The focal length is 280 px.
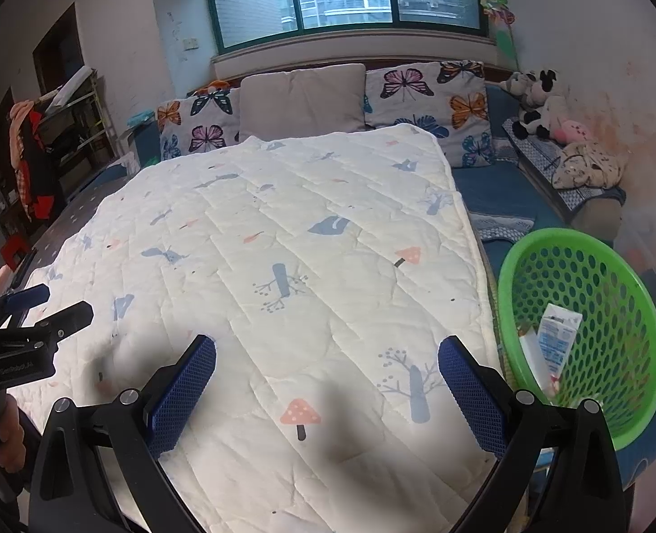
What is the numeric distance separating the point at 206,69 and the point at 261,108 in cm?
102.3

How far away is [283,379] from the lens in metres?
0.20

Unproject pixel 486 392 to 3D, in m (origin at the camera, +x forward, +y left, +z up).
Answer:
(0.070, -0.049, -0.040)

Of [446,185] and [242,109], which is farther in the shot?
[242,109]

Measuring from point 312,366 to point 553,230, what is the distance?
1.025ft

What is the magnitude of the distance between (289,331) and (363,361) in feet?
0.22

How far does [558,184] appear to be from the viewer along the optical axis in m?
0.66

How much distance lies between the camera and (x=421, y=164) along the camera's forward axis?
1.340 feet

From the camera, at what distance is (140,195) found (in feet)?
1.65

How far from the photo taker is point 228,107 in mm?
1084

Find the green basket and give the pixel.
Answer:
(583, 329)

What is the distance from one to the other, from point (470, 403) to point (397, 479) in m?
0.10

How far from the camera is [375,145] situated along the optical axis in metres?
0.48

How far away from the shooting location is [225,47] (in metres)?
1.55

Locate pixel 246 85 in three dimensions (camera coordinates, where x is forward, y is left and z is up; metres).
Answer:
(1.045, 0.377, 0.834)

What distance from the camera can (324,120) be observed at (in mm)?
1033

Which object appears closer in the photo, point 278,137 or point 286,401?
point 286,401

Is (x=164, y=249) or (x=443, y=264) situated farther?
(x=164, y=249)
